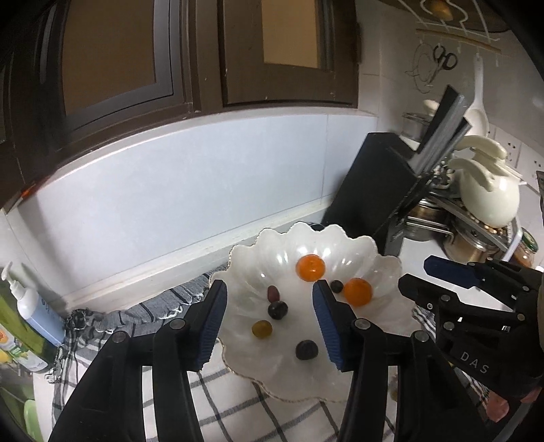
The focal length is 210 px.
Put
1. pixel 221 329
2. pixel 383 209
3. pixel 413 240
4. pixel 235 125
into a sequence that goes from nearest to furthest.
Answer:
pixel 221 329 → pixel 235 125 → pixel 383 209 → pixel 413 240

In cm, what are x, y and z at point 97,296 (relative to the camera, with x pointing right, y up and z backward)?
(-30.2, -11.5, -25.9)

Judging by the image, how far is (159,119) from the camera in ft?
0.947

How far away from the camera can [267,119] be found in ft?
0.952

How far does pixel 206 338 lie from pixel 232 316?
19.5 centimetres

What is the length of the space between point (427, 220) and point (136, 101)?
64.3cm

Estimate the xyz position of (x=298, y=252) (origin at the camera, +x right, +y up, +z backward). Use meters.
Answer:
(0.049, -0.037, -0.355)

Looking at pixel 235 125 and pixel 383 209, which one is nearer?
pixel 235 125

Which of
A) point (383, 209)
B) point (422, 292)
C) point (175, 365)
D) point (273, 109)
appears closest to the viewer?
point (175, 365)

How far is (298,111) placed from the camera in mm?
328

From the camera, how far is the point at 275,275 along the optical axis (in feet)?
1.110

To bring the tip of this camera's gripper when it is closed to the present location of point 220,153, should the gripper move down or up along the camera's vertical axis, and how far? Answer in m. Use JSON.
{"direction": "up", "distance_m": 0.148}

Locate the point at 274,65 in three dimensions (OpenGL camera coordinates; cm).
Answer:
(0.9, 30.7, -29.7)

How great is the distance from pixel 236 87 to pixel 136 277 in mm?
364

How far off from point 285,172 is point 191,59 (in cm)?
26.7

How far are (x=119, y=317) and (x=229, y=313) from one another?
20.0 cm

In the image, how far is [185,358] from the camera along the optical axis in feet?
0.209

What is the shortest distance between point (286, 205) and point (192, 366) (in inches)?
14.43

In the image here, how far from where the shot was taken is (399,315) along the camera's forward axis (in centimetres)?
23.1

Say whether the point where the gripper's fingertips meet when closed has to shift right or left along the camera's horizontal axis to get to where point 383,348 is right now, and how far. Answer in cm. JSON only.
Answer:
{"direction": "right", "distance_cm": 4.1}

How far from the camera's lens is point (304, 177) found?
396 mm

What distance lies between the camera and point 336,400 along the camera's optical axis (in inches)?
5.52

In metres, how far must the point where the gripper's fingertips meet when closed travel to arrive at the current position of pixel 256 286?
0.196

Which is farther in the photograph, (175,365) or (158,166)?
(158,166)

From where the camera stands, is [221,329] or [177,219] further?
[177,219]

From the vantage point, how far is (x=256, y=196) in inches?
14.24

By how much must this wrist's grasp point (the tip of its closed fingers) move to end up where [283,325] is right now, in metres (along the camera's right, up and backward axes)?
(0.019, -0.099, -0.145)
